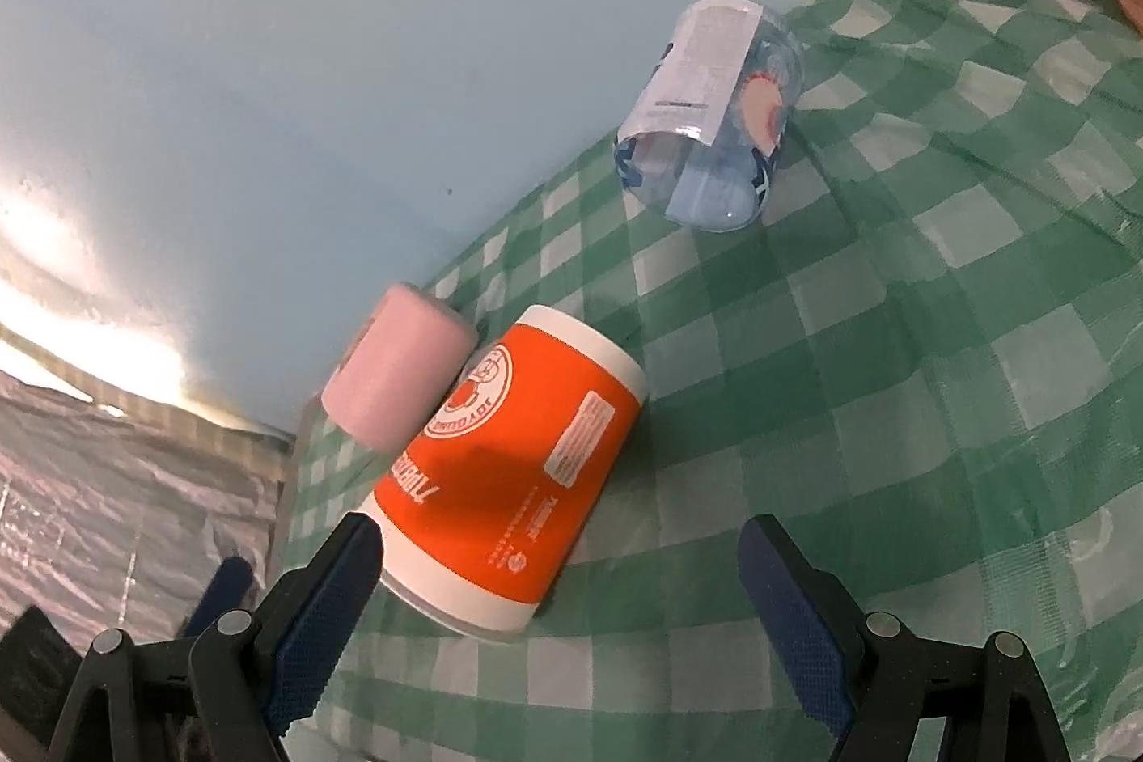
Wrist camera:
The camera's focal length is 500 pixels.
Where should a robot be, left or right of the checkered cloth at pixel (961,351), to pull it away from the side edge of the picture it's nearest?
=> Left.
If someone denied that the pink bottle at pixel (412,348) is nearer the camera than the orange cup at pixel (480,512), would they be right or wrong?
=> Right.
